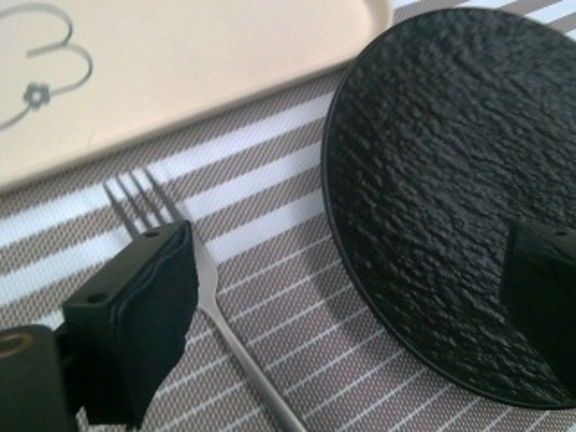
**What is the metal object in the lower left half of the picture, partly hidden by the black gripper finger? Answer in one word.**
Fork

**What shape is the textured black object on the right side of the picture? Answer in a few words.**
Round, like a disc

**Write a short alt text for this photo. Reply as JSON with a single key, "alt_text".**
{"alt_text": "A fork, a textured black plate and a cream tray on a striped cloth, with black gripper fingers at the edges."}

**Distance, the spot at x=231, y=200 to the fork near x=207, y=281? I need it in inches.**
1.5

**Give the depth of the fork near x=207, y=281 relative to the camera. I need it in inches.**
6.9

**For this image, is the camera closer to the spot at x=290, y=328 or not, when compared with the plate near x=490, y=135? (yes/no)**
yes

